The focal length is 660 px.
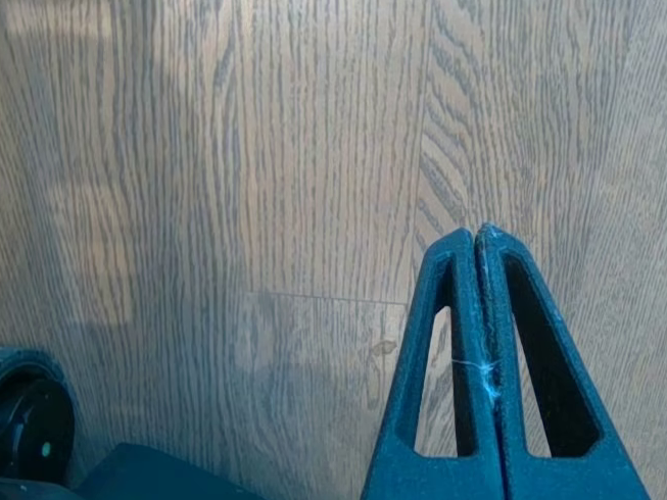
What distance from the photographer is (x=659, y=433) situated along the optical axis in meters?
0.50

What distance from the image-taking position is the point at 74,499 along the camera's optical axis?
0.38 metres

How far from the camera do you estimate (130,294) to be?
531mm

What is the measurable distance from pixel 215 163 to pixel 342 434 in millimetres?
244

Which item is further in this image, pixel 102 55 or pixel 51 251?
pixel 51 251

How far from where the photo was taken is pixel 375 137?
17.76 inches

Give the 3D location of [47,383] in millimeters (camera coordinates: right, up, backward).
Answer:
(-212, -102, -524)

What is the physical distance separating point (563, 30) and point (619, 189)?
0.11 meters

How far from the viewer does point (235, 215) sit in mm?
491

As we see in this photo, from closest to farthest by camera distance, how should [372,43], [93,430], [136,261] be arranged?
[372,43] → [136,261] → [93,430]

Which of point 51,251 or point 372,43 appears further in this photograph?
point 51,251

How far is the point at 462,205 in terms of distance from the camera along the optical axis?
1.502ft

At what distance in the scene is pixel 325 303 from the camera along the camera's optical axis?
50.5 cm

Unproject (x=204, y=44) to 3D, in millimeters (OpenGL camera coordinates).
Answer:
(-81, 133, -448)

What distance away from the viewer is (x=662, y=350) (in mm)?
471

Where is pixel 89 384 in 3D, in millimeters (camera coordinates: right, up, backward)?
(-199, -113, -571)

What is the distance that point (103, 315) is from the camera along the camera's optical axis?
0.54 metres

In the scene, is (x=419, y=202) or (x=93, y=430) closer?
(x=419, y=202)

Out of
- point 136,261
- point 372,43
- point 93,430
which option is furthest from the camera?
point 93,430

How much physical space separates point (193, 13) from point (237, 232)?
0.491ft

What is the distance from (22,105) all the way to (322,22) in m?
0.22

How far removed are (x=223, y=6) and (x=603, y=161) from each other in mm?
268

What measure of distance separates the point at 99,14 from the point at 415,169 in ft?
0.74
